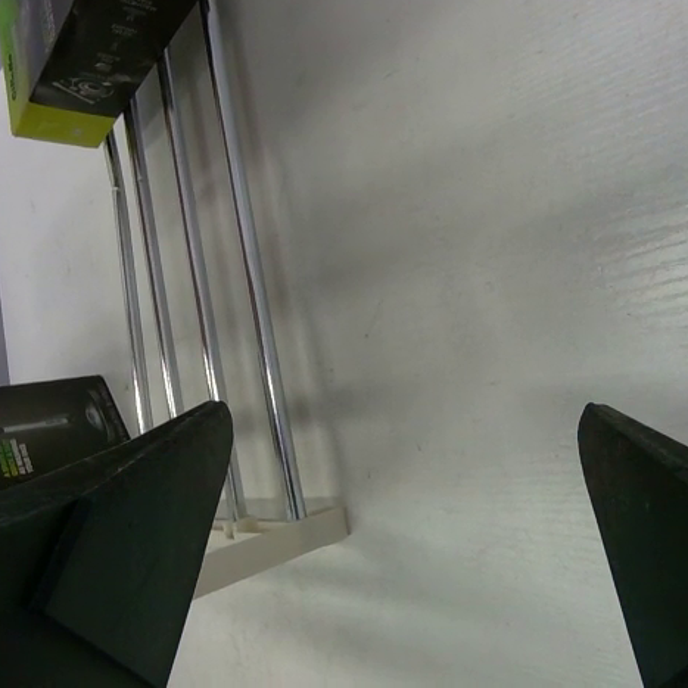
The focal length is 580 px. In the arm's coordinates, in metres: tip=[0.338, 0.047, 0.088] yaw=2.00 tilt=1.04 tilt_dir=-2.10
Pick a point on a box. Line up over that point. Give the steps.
Box: pixel (81, 43)
Where the gripper would land: (560, 371)
Gap right in the image ≈ -0.253 m
Gap up in the image ≈ 0.162 m
Image right, in the arm's axes = (cos(yaw), sin(yaw)) = (cos(2.00), sin(2.00)) = (-0.416, 0.909)
Image up, in the arm's axes = (-sin(yaw), cos(yaw)) = (-0.909, -0.416)
Move = gap right · image right + gap up · image up = -0.253 · (-0.416, 0.909) + 0.162 · (-0.909, -0.416) = (-0.042, -0.297) m
Target = tip + move = (0.338, 0.047) + (-0.042, -0.297) = (0.296, -0.250) m
Length of the move = √((-0.042)² + (-0.297)²) = 0.300 m
Already lined up (within 0.02 m)? 0.300 ≥ 0.02, so no
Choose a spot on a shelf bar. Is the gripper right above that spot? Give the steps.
Shelf bar: pixel (279, 419)
Where the gripper would land: (560, 371)
Gap right in the image ≈ -0.139 m
Gap up in the image ≈ -0.037 m
Image right, in the arm's axes = (cos(yaw), sin(yaw)) = (cos(2.00), sin(2.00)) = (-0.416, 0.909)
Image up, in the arm's axes = (-sin(yaw), cos(yaw)) = (-0.909, -0.416)
Move = gap right · image right + gap up · image up = -0.139 · (-0.416, 0.909) + (-0.037) · (-0.909, -0.416) = (0.091, -0.111) m
Target = tip + move = (0.338, 0.047) + (0.091, -0.111) = (0.429, -0.064) m
Length of the move = √(0.091² + (-0.111)²) = 0.144 m
Lined up (within 0.02 m)? 0.144 ≥ 0.02, so no
